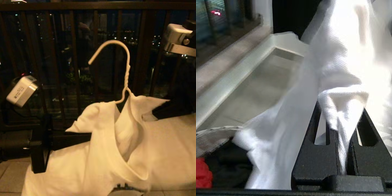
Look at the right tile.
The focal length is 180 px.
the black cloth located at (224, 163) distance from viewpoint - 593 mm.
viewer distance to the light kerb located at (215, 89) - 1008 mm.
which farther the spot at (242, 23) or the spot at (212, 94) - The spot at (242, 23).
